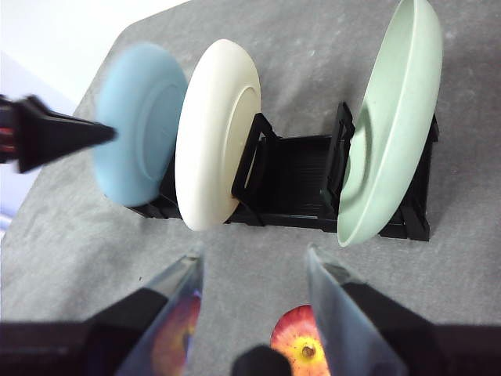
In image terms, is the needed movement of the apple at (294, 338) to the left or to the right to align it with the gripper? Left
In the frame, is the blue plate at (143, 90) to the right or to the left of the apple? Left
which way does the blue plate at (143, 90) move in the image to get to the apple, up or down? Down
